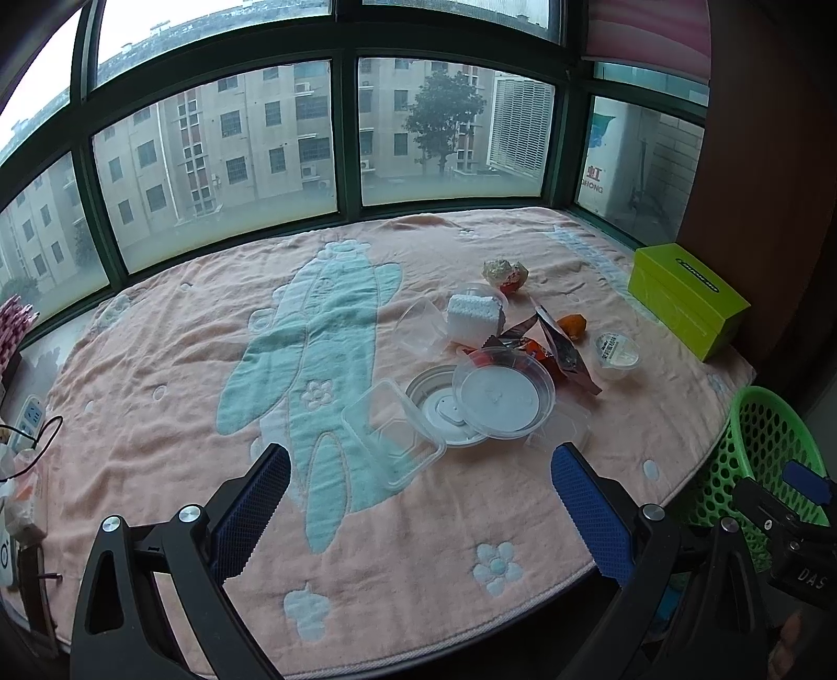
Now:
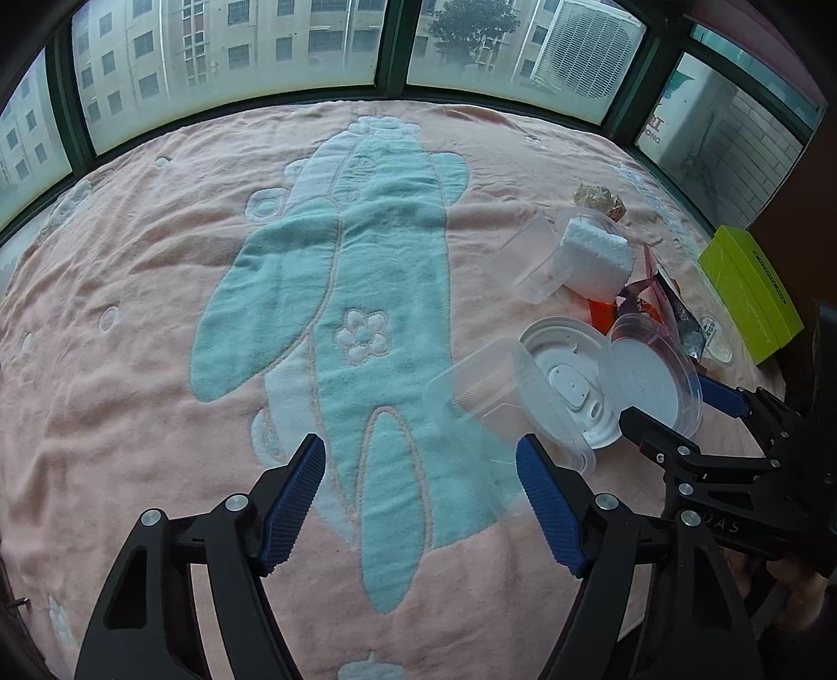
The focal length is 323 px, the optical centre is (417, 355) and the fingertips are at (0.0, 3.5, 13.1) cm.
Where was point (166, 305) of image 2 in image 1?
[199, 384]
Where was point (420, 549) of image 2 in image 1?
[342, 512]
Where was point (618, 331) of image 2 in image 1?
[478, 363]
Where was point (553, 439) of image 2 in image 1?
[432, 441]
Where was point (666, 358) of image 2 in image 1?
[531, 375]
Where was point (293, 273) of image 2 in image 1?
[277, 363]
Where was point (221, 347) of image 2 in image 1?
[234, 406]
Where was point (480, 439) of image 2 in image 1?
[381, 444]
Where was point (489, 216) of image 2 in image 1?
[408, 308]
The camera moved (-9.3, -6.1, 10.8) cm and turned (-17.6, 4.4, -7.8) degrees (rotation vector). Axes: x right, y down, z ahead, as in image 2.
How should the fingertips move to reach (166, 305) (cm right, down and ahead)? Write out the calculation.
Same point in image 1: (199, 384)
Lens distortion: too large to triangulate
Depth by eye ≈ 18.8 cm
Right of the camera ≈ -19.1 cm
Down from the camera ≈ -3.8 cm
Offset = (right, down, depth) - fingertips = (-19.1, -3.8, 18.8) - (0.0, 3.5, 13.1) = (-19.1, -7.3, 5.7) cm
Between the fingers? no
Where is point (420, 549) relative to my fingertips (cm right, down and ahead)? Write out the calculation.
Same point in image 1: (342, 512)
Lens distortion: noticeable, but triangulation still works here
With the camera's turn undone = (342, 512) rotated by (17.6, -4.4, 7.8) degrees = (310, 392)
Disparity in y = 392 - 549 = -157 px
Pixels from centre = 392 - 355 = 37 px
Depth = (focal length · move down - pixels from centre · move ahead) / disparity = (323 · (-6.1) - 37 · 10.8) / (-157) = (-1970.3 - 399.6) / (-157) = -2369.9 / (-157) = 15.1 cm
Right of the camera ≈ 0.2 cm
Down from the camera ≈ 10.4 cm
Offset = (right, down, depth) - fingertips = (0.2, 10.4, 15.1) - (0.0, 3.5, 13.1) = (0.2, 6.9, 2.0) cm
Between the fingers? no
